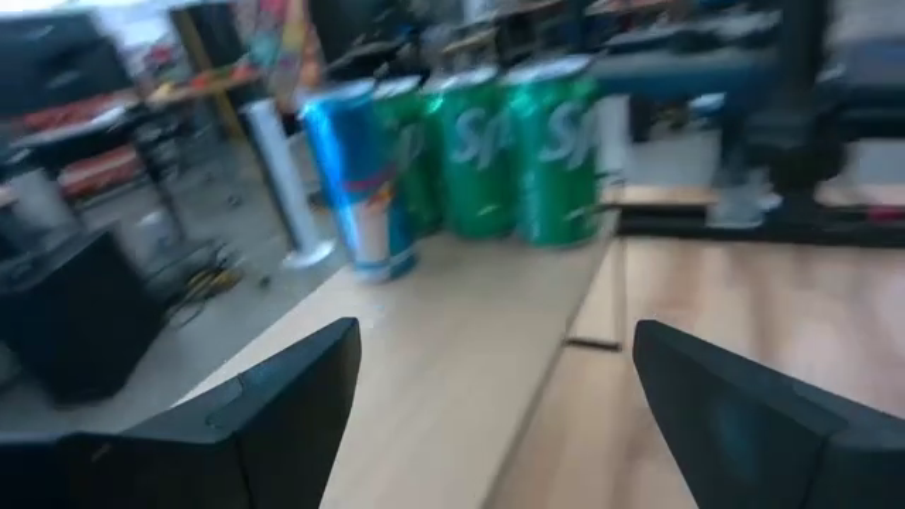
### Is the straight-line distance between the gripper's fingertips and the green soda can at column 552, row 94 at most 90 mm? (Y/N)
N

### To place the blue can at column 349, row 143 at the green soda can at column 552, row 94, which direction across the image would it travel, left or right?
right

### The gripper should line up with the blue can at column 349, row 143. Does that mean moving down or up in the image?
up

